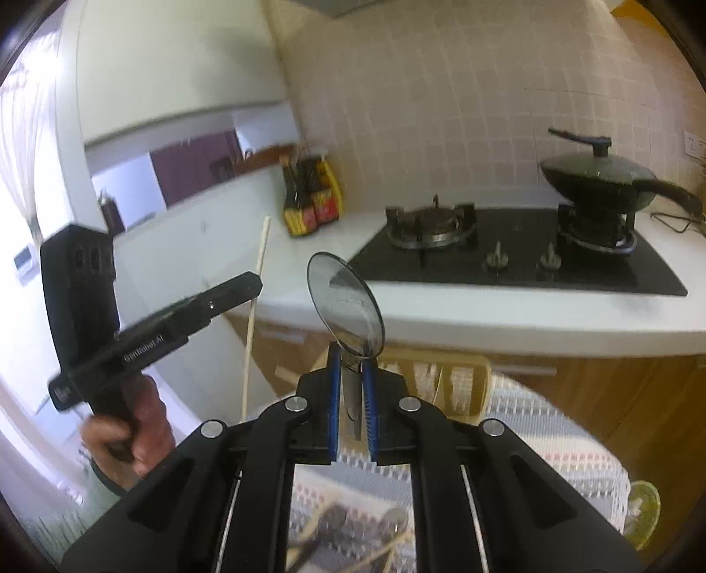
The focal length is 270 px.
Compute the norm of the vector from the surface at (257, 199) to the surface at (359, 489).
79.3 cm
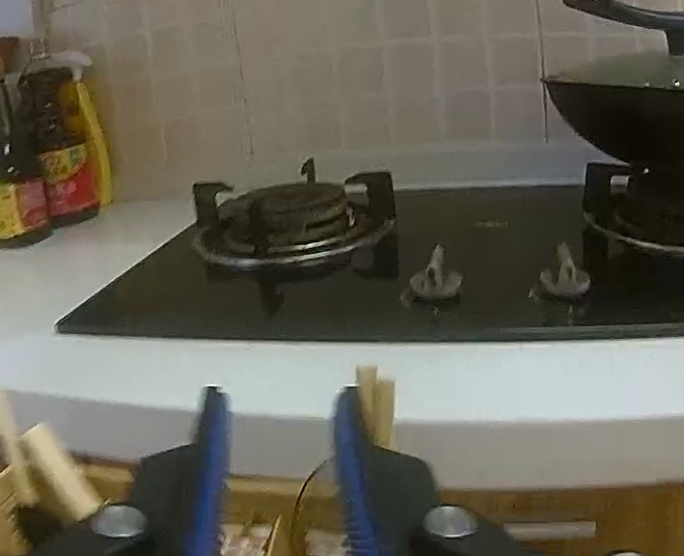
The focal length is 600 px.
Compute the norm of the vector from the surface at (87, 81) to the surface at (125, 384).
73.3 cm
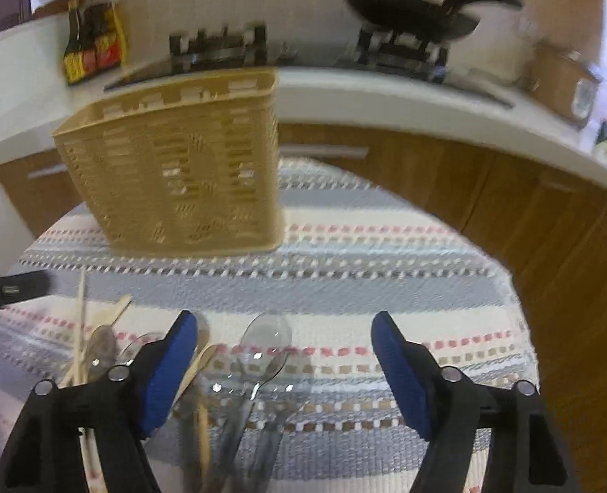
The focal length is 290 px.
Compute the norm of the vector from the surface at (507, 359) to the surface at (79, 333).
37.8 cm
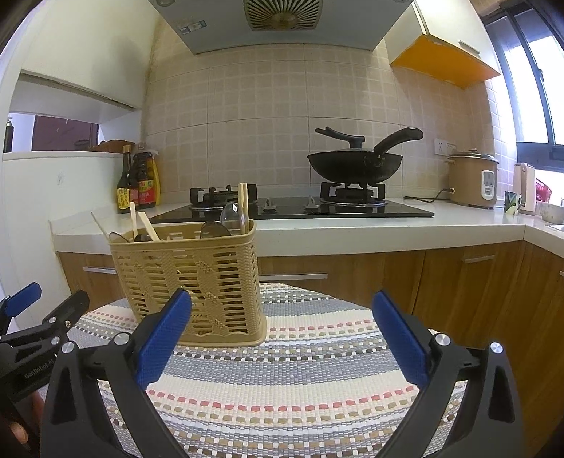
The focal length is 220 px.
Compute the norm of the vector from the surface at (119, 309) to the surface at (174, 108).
95.0 cm
